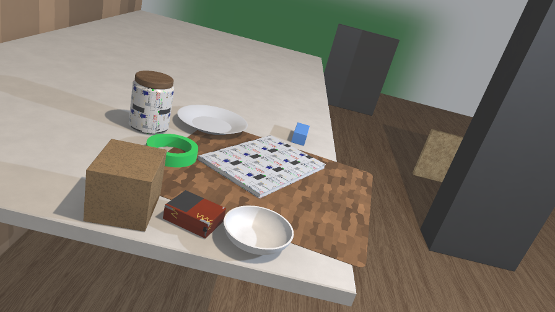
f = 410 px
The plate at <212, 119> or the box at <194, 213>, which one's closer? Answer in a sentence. That's the box.
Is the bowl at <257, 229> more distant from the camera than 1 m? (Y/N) N
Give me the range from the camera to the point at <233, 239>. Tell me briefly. Estimated at 0.609 m.
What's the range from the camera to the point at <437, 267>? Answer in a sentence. It's about 2.088 m away.
